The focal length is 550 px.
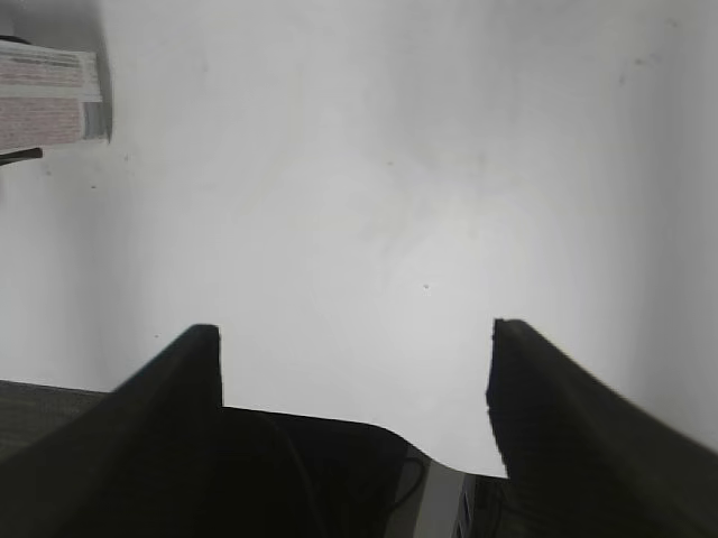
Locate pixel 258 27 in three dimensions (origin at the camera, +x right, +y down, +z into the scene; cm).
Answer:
(-5.5, -11.8, 29.6)

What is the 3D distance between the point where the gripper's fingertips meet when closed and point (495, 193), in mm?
193

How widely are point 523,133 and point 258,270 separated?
0.169 meters

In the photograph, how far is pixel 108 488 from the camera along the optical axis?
70 millimetres

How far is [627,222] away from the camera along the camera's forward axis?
28.1 centimetres

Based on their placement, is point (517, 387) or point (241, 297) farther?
point (241, 297)

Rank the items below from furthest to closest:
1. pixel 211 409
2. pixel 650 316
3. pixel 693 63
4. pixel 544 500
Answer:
pixel 650 316, pixel 693 63, pixel 211 409, pixel 544 500

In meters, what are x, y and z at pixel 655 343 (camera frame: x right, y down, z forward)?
(0.155, 0.050, 0.293)

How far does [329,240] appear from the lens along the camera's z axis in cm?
31.7

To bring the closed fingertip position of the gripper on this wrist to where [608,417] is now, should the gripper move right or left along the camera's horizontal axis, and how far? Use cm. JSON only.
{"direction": "right", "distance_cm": 3.7}

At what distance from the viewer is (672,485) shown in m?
0.064

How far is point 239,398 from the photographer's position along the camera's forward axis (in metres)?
0.356

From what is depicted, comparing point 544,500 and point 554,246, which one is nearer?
point 544,500

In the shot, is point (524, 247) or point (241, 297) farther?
point (241, 297)

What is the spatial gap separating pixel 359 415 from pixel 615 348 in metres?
0.153

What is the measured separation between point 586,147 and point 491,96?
53 millimetres

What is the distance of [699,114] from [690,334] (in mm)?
111

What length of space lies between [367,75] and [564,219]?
12.7 cm

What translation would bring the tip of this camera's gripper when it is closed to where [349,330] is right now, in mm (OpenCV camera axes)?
(-6, 23, 207)

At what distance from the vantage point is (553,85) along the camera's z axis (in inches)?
10.74

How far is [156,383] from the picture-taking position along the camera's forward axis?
9.1 cm

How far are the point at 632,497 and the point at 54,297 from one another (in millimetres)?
385

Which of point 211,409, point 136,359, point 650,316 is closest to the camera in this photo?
point 211,409

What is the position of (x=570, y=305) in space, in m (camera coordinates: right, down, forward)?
(0.112, 0.031, 0.297)

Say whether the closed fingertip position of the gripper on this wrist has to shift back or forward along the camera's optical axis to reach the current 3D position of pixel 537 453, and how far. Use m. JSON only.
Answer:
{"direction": "back", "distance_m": 0.026}

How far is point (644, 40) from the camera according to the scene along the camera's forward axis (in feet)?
0.852

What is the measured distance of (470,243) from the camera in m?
0.301
